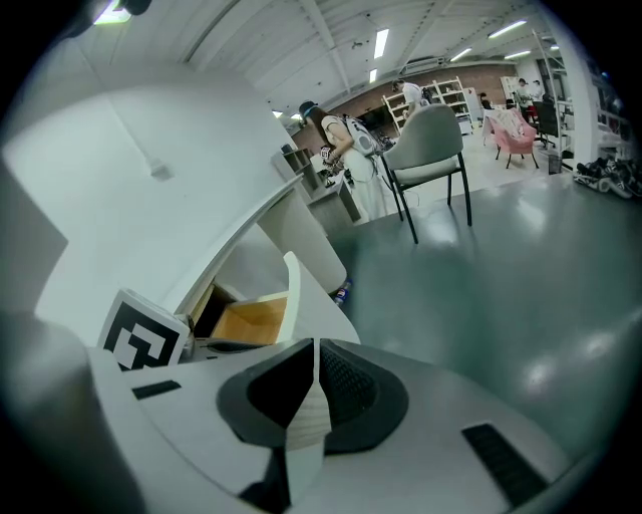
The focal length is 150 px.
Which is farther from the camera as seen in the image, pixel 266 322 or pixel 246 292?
pixel 246 292

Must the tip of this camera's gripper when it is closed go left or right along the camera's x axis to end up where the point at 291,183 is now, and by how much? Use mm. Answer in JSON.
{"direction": "left", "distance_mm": 108}

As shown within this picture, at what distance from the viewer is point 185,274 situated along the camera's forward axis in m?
0.64

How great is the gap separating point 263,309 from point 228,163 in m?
1.22

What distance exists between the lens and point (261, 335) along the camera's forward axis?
38.1cm

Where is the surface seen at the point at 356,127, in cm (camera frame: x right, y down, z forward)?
(35.4, -122.2, 106.3)

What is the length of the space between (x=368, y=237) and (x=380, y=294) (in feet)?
2.04

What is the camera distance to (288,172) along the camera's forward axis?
1.40 m

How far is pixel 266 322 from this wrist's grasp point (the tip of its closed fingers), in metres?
0.32

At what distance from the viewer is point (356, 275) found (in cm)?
110.1

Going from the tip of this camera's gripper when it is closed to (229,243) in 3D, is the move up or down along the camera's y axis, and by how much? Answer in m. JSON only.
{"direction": "up", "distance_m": 0.103}

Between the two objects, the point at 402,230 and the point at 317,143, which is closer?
the point at 402,230

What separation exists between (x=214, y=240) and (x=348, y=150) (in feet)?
4.40

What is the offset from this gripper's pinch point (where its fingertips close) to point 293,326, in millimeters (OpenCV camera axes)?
(-14, 2, 24)

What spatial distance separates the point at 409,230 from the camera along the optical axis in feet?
3.62

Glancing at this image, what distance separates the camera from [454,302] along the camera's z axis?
60.0 centimetres

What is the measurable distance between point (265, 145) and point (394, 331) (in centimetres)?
200.0

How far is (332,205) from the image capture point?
153.7 cm

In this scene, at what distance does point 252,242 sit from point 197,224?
390mm

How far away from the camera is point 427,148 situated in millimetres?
535

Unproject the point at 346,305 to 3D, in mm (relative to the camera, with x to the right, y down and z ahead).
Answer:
(194, 266, 968)

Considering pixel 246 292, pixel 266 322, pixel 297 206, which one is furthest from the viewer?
pixel 246 292

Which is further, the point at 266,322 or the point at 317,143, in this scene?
the point at 317,143

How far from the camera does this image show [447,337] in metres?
0.53

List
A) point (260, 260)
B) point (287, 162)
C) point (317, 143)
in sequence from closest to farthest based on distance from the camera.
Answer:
point (260, 260), point (287, 162), point (317, 143)

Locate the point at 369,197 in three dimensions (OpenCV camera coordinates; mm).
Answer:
(530, -682, 1409)

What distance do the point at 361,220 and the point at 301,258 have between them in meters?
1.50
